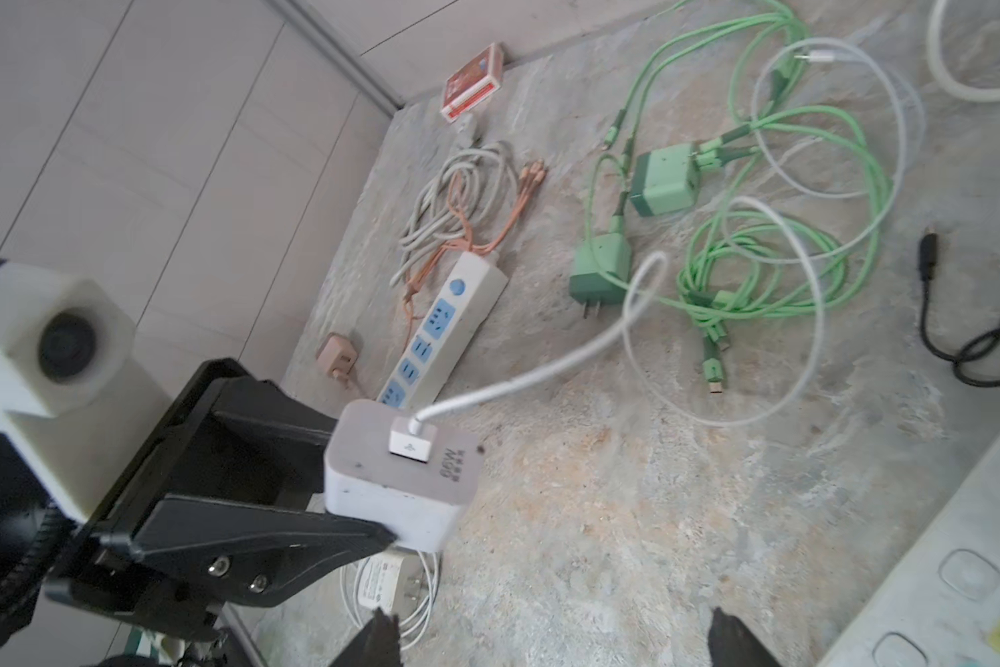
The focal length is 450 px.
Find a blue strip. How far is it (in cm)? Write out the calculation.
Position in the image: (438, 325)
Edge pixels: (420, 322), (466, 348)
Apparent size = √((466 − 420)² + (348 − 322)²) = 53 px
True size ≈ 5.5 cm
Distance = focal length × true size ÷ apparent size = 450 × 5.5 ÷ 53 = 46.7 cm
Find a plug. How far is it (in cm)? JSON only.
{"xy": [383, 488], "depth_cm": 14.7}
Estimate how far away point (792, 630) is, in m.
0.232
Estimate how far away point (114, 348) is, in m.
0.146
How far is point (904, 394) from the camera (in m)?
0.235
